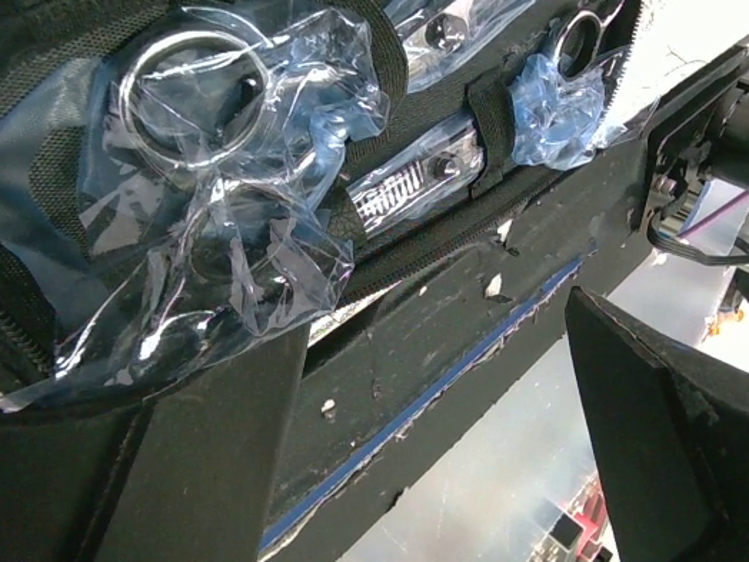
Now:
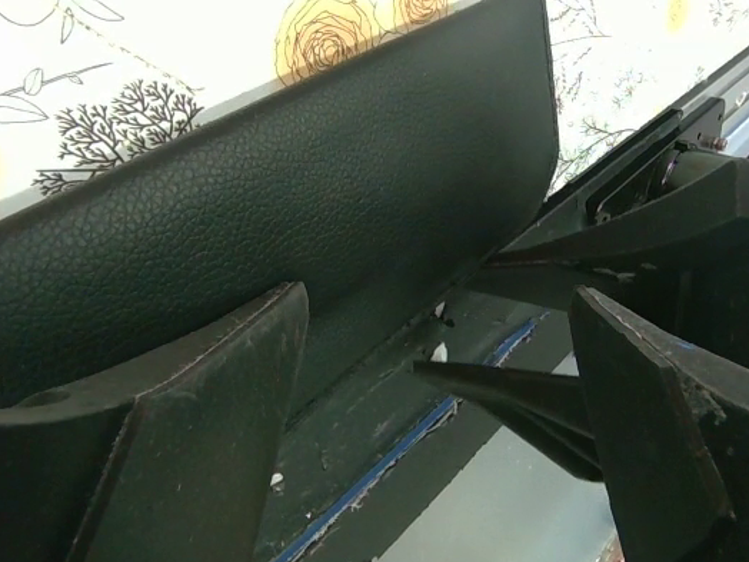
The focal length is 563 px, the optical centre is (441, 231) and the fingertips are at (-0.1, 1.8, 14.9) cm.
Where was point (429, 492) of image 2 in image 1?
[464, 424]
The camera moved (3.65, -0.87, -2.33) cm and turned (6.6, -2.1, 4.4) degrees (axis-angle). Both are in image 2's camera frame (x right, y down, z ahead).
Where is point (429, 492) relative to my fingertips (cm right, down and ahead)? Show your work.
Match in image 1: (464, 424)
Lens distortion: small
Corrected for the turn = (464, 424) rotated by (-6.6, 2.1, -4.4) degrees = (504, 497)
Parallax in x = 504 - 429 = 75 px
Pixels from centre = 504 - 441 = 63 px
Depth = (focal length × move right - pixels from centre × move ahead) / parallax = (563 × 3.65 - 63 × (-2.33)) / 75 = (2054.95 - (-146.79)) / 75 = 2201.74 / 75 = 29.4 cm
Right of the camera = (x - centre x) × depth / focal length = (429 - 441) × 29.4 / 563 = -0.6 cm
Down from the camera = (y - centre y) × depth / focal length = (492 - 231) × 29.4 / 563 = 13.6 cm
Offset = (right, down, depth) - fingertips = (-0.6, 13.6, 29.4) - (-0.1, 1.8, 14.9) = (-0.5, 11.8, 14.5) cm
Would the fingertips close on that exact spot? no
